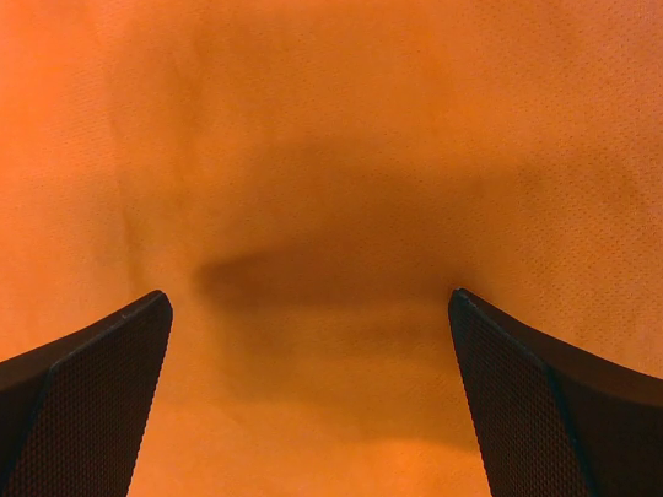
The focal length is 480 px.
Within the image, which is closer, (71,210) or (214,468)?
(71,210)

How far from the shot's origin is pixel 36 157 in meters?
0.160

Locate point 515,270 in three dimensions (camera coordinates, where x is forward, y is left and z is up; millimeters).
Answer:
(148, -56, -7)

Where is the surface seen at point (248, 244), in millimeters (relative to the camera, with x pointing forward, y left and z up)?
(159, 27, 1)

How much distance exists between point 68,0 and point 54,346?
107mm

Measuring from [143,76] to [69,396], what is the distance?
0.324 ft

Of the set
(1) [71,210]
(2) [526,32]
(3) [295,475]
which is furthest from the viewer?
(3) [295,475]

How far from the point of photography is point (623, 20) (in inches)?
4.94

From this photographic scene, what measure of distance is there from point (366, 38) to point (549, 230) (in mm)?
77

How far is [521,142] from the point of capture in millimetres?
137

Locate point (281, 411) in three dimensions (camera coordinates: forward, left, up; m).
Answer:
(0.177, 0.018, -0.059)

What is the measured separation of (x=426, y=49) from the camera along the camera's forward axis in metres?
0.132

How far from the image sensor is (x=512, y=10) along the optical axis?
0.128 metres

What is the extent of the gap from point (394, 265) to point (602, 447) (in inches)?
3.61

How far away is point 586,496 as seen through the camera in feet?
0.237

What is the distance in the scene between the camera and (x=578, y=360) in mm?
90

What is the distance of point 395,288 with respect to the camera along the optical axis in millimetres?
157

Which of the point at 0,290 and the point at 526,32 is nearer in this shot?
the point at 526,32

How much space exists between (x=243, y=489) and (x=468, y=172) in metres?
0.149

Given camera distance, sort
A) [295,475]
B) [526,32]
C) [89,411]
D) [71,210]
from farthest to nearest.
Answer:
[295,475] → [71,210] → [526,32] → [89,411]

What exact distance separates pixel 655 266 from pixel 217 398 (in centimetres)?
15.2

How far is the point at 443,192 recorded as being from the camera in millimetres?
144

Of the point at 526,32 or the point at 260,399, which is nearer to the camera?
the point at 526,32
